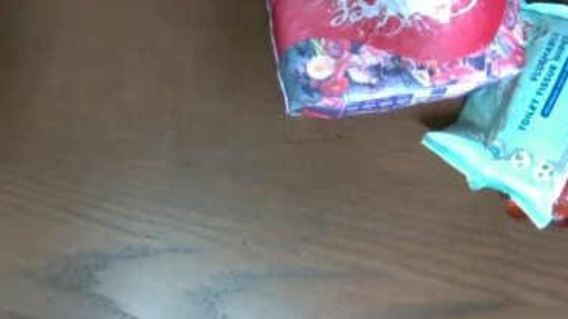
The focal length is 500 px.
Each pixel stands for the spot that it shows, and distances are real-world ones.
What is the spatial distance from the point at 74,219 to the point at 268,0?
0.190 metres

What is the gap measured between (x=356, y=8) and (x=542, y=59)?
112 millimetres

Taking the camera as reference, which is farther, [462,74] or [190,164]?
[190,164]

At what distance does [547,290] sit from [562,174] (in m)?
0.089

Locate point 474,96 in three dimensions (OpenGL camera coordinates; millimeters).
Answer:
(116, 38, -334)

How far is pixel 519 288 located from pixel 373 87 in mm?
178

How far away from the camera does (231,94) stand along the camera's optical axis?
33.5cm

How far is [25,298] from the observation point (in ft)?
1.051

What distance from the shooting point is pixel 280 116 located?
338mm

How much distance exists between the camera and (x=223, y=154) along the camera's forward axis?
334 mm

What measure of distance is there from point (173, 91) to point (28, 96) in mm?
99

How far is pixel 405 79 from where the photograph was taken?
28.9 centimetres

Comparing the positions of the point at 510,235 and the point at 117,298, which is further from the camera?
the point at 510,235

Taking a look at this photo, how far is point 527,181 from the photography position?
1.002 feet

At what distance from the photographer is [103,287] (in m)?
0.326

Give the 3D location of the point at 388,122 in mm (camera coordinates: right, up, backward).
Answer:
(67, 24, -345)

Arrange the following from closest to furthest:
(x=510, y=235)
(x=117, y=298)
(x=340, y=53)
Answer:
(x=340, y=53), (x=117, y=298), (x=510, y=235)

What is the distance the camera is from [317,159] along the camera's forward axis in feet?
1.117

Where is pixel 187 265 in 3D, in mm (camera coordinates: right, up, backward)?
(-66, -72, -332)

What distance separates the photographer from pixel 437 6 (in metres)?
0.285

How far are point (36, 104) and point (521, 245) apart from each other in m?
0.338

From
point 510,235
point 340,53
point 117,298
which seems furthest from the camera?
point 510,235

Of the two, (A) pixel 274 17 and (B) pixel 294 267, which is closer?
(A) pixel 274 17
